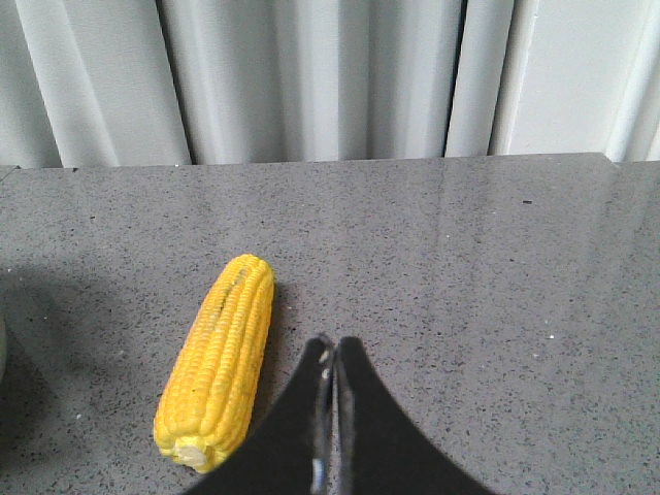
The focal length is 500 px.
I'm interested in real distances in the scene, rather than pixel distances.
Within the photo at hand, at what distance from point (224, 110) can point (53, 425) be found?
359mm

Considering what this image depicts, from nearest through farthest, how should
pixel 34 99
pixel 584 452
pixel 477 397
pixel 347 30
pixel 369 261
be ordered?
pixel 584 452
pixel 477 397
pixel 369 261
pixel 347 30
pixel 34 99

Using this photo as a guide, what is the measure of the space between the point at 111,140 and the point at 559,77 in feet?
1.64

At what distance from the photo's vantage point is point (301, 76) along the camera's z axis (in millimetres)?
569

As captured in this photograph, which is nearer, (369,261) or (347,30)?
(369,261)

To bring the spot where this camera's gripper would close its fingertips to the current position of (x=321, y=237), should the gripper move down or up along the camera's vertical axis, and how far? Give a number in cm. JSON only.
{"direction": "up", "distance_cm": 3.1}

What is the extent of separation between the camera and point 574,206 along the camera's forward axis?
50.5 cm

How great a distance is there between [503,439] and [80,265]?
36.0 cm

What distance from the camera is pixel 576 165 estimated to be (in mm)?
575

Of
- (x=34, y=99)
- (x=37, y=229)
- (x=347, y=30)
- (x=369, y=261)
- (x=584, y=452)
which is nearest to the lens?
(x=584, y=452)

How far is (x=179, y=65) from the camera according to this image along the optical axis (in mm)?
541

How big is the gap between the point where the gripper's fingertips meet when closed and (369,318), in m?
0.26

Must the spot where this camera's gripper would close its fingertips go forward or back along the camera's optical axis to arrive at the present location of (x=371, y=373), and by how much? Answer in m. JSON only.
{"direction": "back", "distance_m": 0.022}

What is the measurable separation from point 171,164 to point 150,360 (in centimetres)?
30.6

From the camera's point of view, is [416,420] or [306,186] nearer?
[416,420]

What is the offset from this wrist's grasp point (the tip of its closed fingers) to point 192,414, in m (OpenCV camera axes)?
(-0.072, 0.058, 0.139)

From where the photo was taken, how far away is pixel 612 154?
0.59 m

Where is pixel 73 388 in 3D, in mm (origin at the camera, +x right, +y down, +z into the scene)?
(-169, 98, 331)

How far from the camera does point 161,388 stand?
1.081 feet

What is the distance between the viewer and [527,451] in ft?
0.95

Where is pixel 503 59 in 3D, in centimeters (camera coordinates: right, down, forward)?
(18.5, -19.4, 55.5)

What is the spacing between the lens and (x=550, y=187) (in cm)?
53.6

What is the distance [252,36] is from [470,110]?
0.26 meters

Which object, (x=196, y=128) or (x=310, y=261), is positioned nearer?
(x=310, y=261)

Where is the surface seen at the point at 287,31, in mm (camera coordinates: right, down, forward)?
(-50, -220, 545)

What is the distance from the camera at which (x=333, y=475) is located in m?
0.10

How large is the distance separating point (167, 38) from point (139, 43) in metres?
0.03
